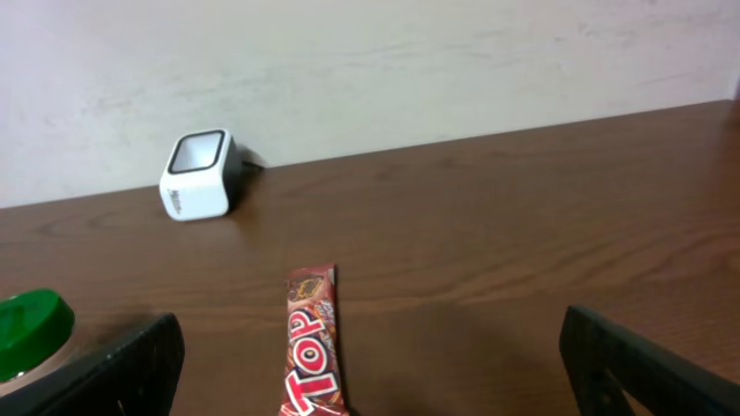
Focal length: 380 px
Estimate depth: the spot at (249, 96). In centimeters, please. Just the number. 55.8
Estimate depth: the spot at (687, 114). In centimeters, please. Just the number. 52.9
Estimate depth: the spot at (673, 108). In centimeters, please. Just the number. 55.9
Estimate depth: the spot at (525, 51). In centimeters, please. Just the number. 52.4
Estimate depth: the spot at (533, 370). In centimeters, please. Just the number. 24.8
Estimate depth: the spot at (687, 351). In centimeters, please. Just the number. 24.2
Let me know the depth of the spot at (169, 164). In centimeters, please. Just the number. 50.3
Q: distance between the spot at (533, 370) and the spot at (525, 51)? In centimeters, please. Just the number. 44.2
